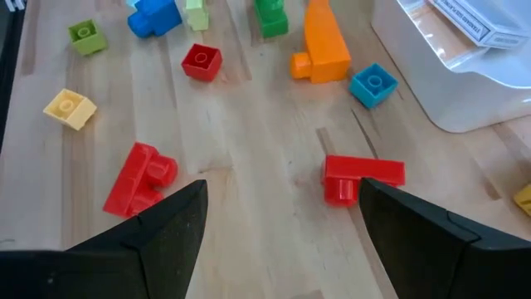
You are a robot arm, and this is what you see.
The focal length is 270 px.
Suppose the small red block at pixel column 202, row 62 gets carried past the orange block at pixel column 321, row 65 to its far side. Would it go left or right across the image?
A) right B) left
A)
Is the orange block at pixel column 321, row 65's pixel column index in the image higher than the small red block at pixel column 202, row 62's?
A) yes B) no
A)
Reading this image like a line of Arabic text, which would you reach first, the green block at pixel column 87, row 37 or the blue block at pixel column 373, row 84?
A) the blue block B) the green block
A)
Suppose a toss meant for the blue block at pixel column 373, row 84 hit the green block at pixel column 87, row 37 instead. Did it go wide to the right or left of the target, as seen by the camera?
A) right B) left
B)
